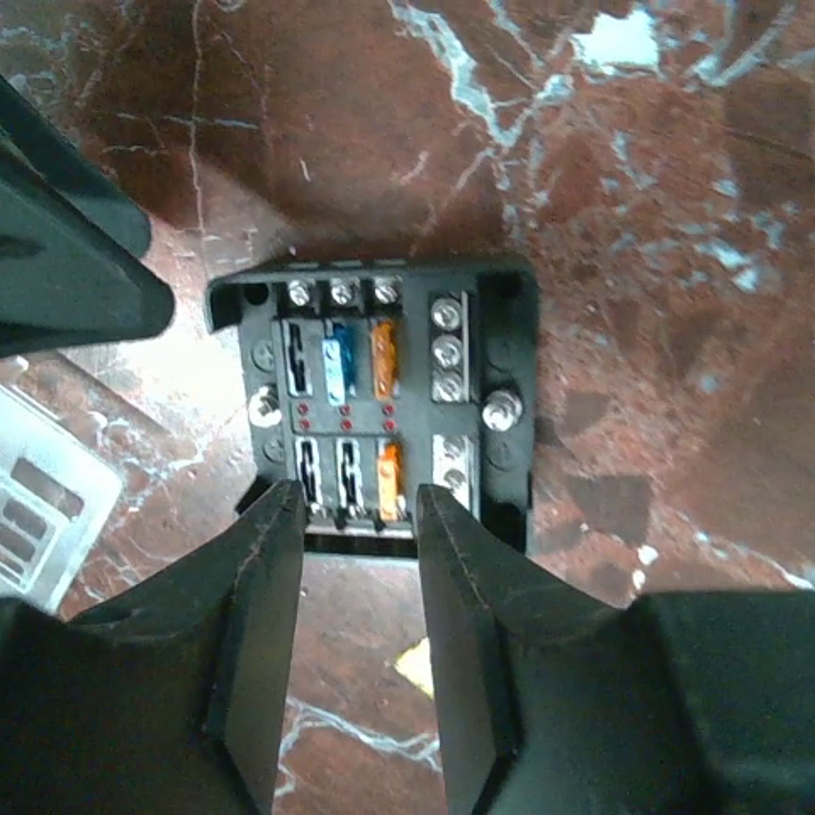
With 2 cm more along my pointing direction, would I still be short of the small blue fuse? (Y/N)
Y
